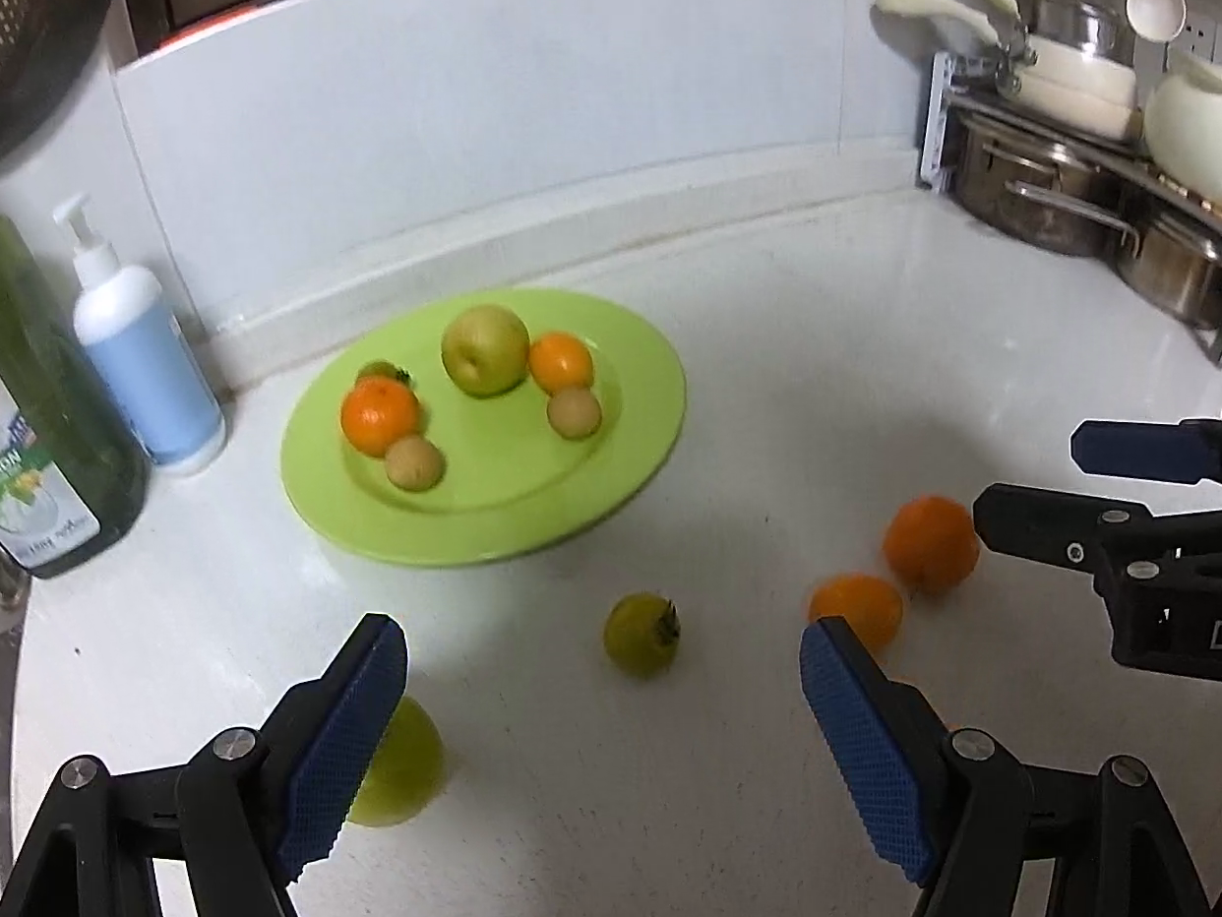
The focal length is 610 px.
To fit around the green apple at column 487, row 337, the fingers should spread 4.7 cm.
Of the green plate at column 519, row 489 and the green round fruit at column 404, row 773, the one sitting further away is the green plate.
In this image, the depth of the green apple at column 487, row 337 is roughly 30.7 cm.
